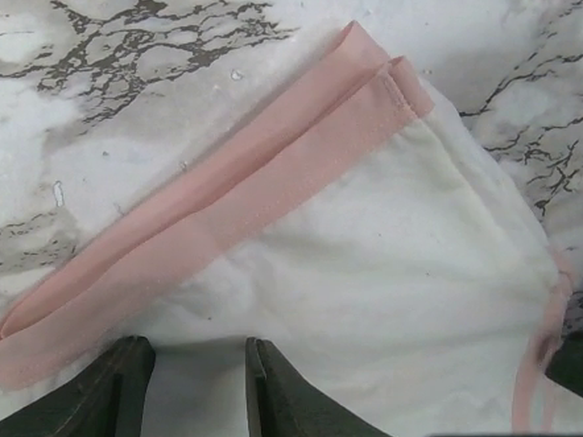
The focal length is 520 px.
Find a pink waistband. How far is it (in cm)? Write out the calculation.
Position in the image: (359, 95)
Edge pixels: (4, 386), (402, 58)
Apparent size = sqrt((402 - 4)**2 + (386 - 58)**2) = 516 px
True size ~ 14.9 cm
Depth = focal length * true size / apparent size = 520 * 14.9 / 516 = 15.0 cm
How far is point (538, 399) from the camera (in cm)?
19.2
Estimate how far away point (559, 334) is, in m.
0.187
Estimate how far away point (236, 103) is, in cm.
14.6
